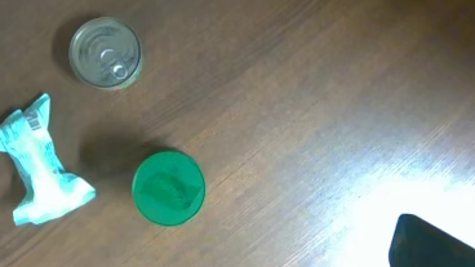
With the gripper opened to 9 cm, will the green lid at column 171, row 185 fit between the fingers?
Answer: yes
